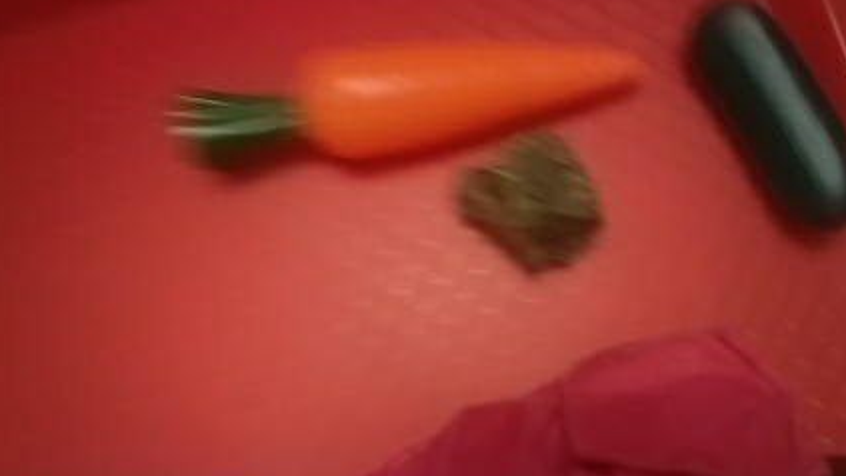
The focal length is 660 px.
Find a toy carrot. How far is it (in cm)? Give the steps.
Pixel: (387, 101)
Opposite edges: (172, 116), (627, 87)
Span in pixels = sqrt((627 - 172)**2 + (116 - 87)**2) = 456 px
Real span ~ 13.2 cm
Distance from the camera = focal length * real span / span in pixels = 660 * 13.2 / 456 = 19.1 cm
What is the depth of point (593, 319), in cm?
19.2
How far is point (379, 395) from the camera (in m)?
0.189
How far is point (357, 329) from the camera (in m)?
0.191
